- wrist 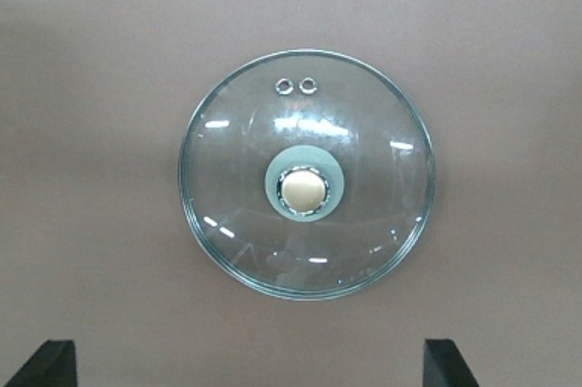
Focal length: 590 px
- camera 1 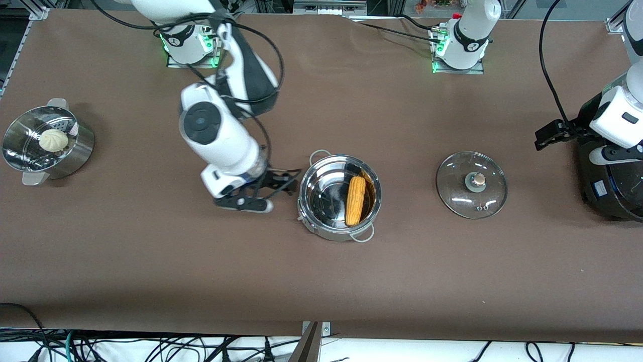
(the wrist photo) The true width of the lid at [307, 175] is twenty-three centimetres.
